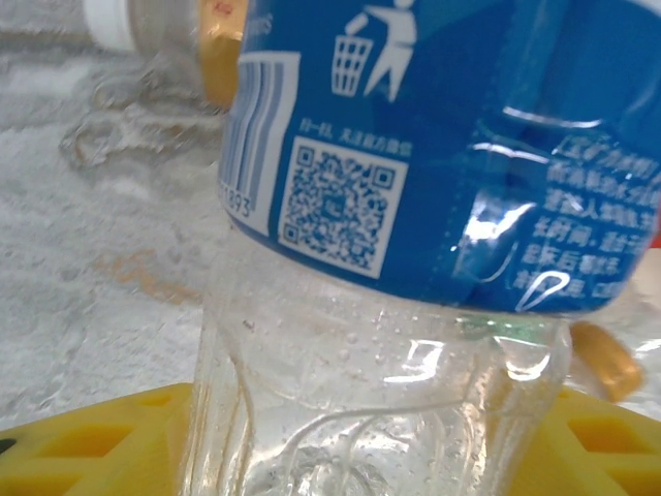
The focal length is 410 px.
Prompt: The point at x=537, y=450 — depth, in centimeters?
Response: 6.9 cm

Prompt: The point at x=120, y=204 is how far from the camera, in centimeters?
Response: 19.3 cm

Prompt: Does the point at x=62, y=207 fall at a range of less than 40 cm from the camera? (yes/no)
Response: Yes

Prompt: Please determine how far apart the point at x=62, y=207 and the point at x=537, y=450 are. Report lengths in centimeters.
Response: 20.9 cm

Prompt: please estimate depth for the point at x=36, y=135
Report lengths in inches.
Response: 7.4 in

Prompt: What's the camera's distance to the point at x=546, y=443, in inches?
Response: 2.6 in

